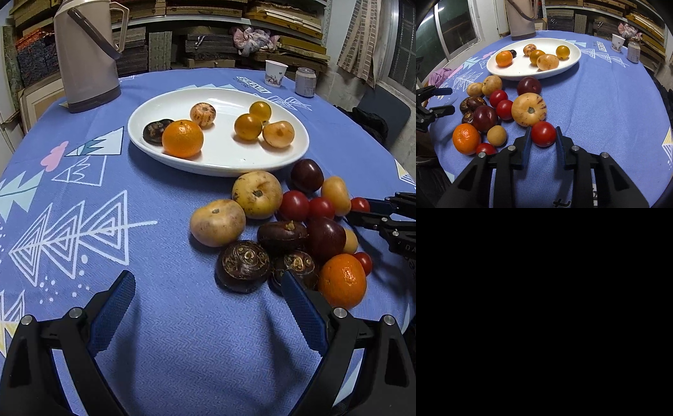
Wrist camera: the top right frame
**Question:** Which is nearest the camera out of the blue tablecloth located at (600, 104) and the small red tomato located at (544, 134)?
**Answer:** The small red tomato is in front.

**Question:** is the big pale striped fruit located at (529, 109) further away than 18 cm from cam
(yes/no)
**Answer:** no

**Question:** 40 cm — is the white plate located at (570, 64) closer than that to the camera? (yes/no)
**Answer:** yes

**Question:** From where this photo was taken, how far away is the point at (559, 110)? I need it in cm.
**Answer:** Somewhere near 15.0 cm.

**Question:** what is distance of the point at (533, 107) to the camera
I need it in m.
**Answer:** Around 0.121 m.

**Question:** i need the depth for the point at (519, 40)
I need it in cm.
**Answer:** I'd say 46.0 cm.

